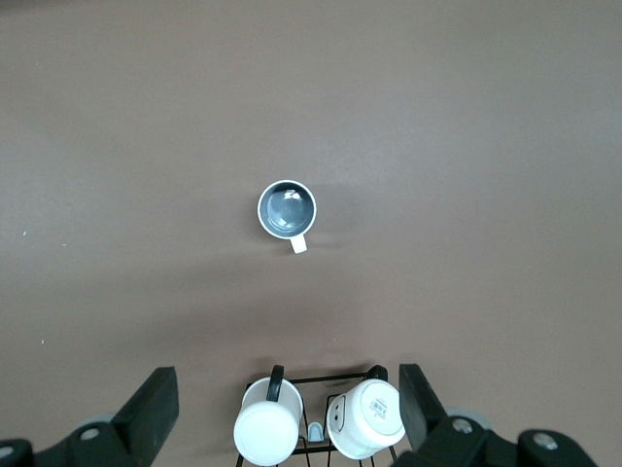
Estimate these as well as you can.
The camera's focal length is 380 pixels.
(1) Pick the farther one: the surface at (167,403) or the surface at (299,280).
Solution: the surface at (299,280)
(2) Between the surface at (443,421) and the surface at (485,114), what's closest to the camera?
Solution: the surface at (443,421)
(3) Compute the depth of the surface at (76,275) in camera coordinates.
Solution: 62.5 centimeters
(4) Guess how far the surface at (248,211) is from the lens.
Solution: 62.0 centimeters
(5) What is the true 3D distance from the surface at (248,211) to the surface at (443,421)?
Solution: 54.2 centimeters
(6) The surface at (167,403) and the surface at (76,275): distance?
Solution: 59.5 centimeters
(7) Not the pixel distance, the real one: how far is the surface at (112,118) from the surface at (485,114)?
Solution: 60.5 centimeters
